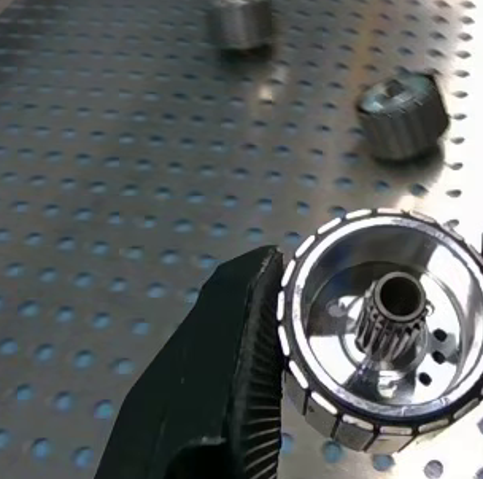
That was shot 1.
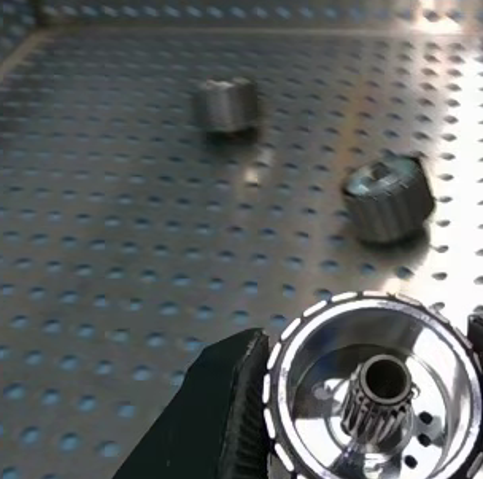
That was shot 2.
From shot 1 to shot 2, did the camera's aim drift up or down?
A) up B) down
A
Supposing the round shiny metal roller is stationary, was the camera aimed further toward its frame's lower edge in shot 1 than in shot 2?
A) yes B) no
A
